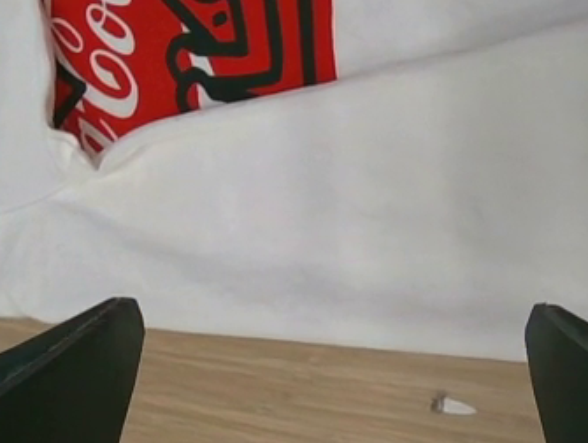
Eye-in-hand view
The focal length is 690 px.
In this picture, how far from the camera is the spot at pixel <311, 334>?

Around 328 millimeters

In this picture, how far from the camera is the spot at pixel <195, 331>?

Around 370 millimeters

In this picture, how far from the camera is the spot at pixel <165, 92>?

Around 354 millimeters

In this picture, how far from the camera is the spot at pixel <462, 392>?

Around 289 millimeters

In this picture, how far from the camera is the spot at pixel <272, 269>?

Around 334 millimeters

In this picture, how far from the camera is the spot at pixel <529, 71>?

Around 249 millimeters

